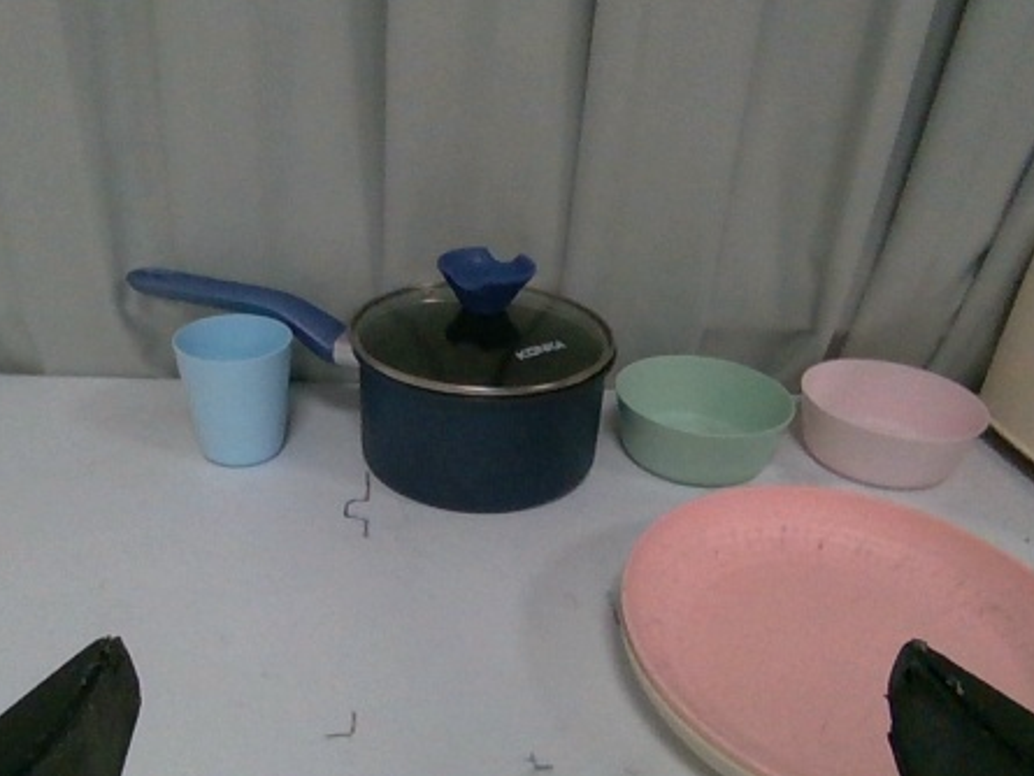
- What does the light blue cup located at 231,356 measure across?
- 63 millimetres
